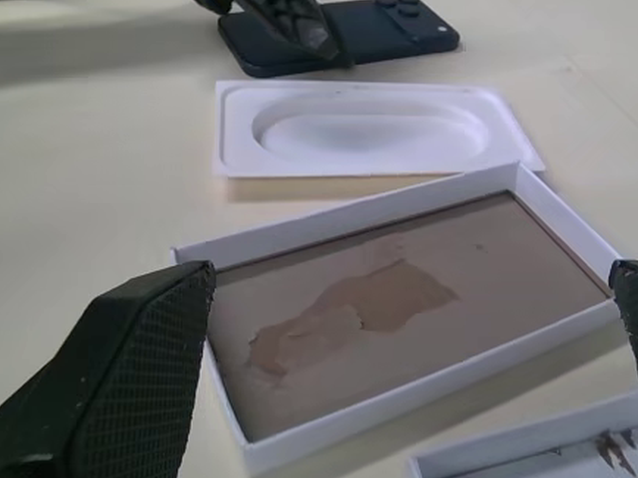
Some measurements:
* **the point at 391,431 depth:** 199mm
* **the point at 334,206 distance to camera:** 283mm
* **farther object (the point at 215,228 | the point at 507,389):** The point at 215,228
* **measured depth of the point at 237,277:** 249mm
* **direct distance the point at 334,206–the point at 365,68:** 141mm
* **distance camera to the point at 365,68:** 382mm
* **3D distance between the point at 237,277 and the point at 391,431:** 93mm
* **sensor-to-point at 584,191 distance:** 291mm
